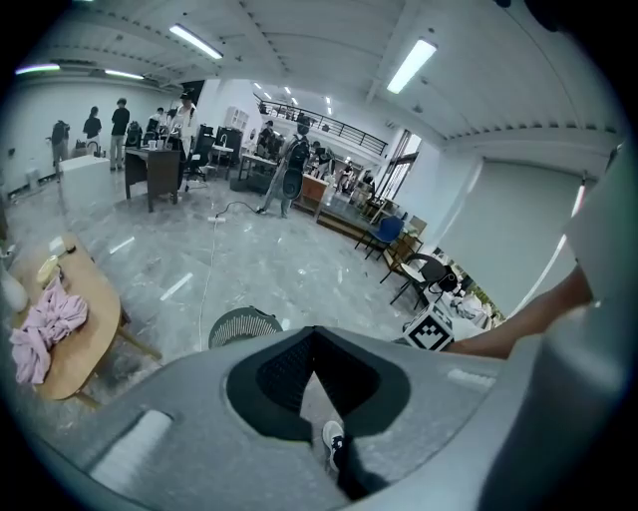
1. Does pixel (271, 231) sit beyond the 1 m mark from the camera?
yes
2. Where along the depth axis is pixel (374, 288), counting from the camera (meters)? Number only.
1.82
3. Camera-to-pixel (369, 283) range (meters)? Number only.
1.88
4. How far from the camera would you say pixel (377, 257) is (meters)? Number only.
2.67
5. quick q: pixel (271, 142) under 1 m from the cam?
no
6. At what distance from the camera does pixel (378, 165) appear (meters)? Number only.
4.10
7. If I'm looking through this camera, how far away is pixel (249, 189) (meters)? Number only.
3.17
